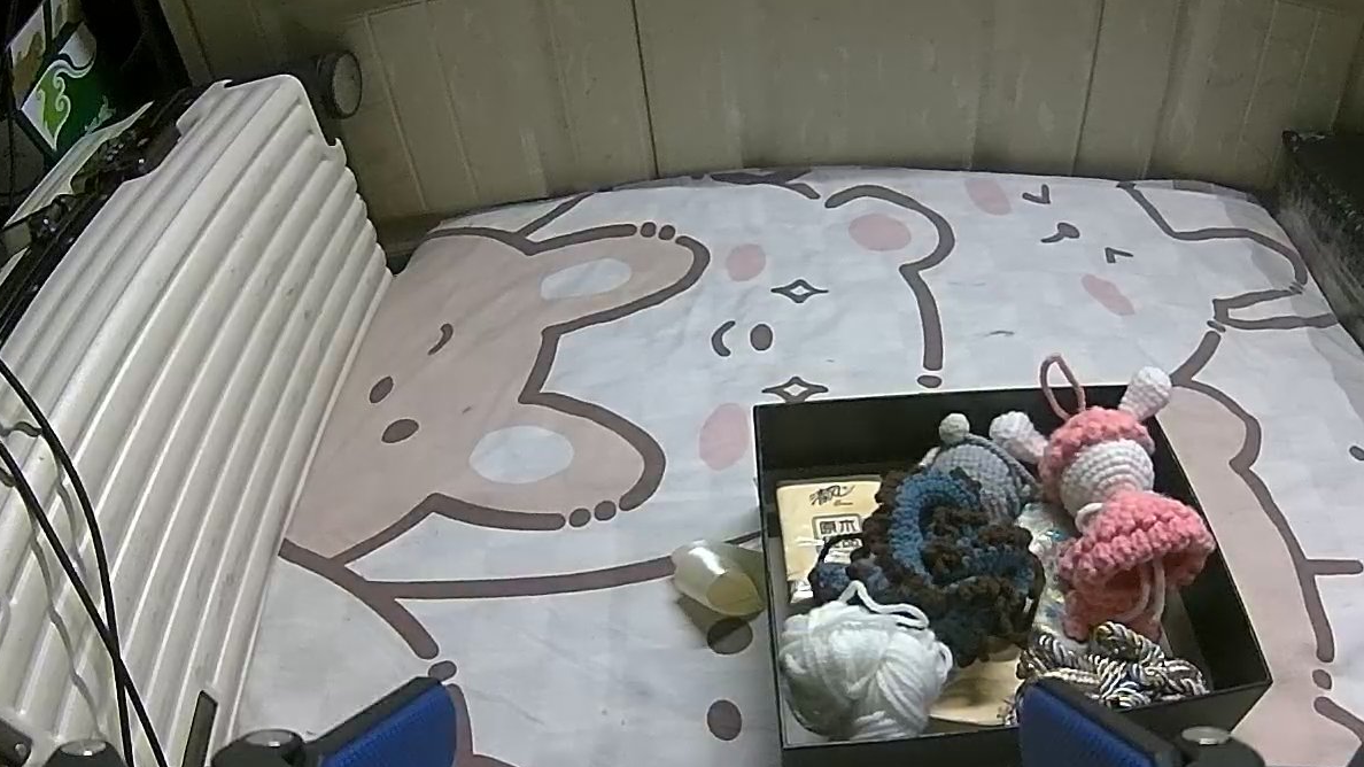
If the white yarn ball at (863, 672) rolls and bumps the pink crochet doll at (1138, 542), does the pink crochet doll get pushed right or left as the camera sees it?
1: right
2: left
1
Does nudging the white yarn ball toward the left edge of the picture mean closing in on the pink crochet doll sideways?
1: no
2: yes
1
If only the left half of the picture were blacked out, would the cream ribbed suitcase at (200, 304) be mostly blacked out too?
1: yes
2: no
1
